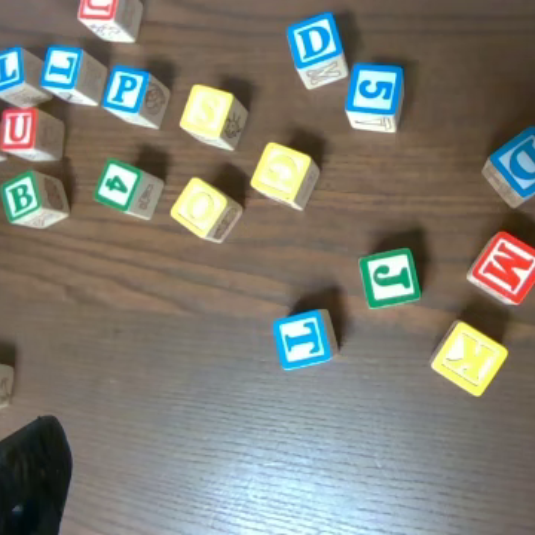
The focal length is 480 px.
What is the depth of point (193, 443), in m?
0.326
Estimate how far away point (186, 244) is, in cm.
33.9
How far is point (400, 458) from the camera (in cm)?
29.3
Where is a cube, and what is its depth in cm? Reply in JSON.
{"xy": [526, 164], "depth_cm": 26.0}
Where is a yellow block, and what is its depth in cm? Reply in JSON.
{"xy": [470, 355], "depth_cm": 26.0}
